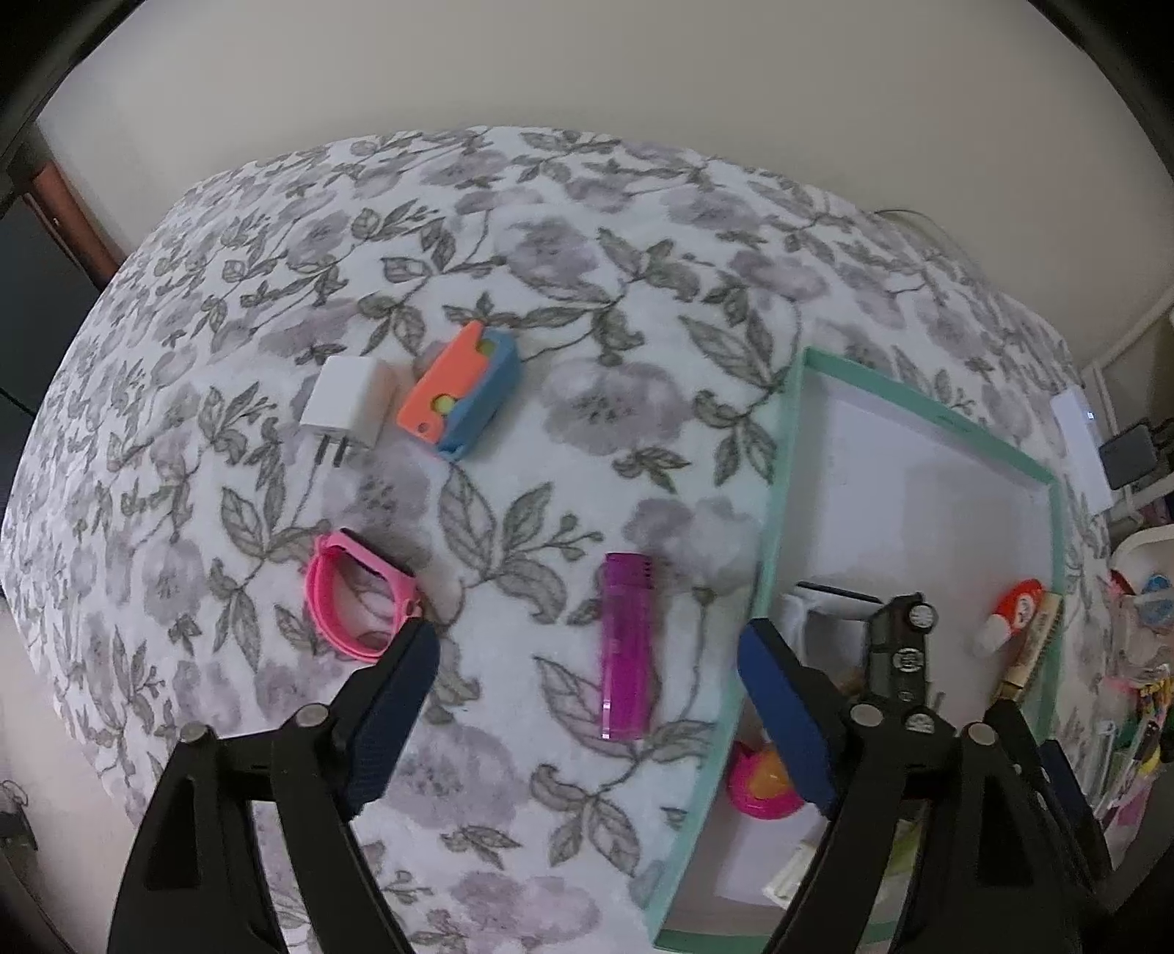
**Would choosing the purple lighter be an error if the request was for whichever of the purple lighter and the pink wristband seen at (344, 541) is further right in the image? Format: JSON**
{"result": "no"}

**After flipping this image so top swaps with bottom, is the pink wristband on the right or left? Format: JSON**
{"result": "left"}

